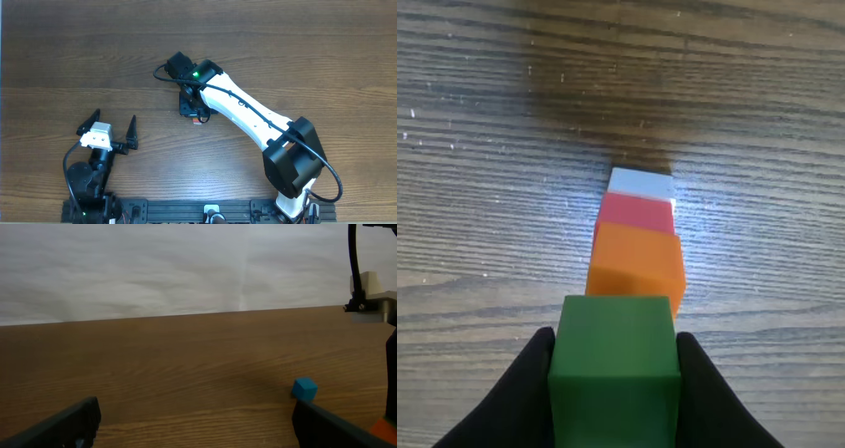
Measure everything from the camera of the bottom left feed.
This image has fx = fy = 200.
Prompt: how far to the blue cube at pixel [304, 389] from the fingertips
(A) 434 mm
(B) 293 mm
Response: B

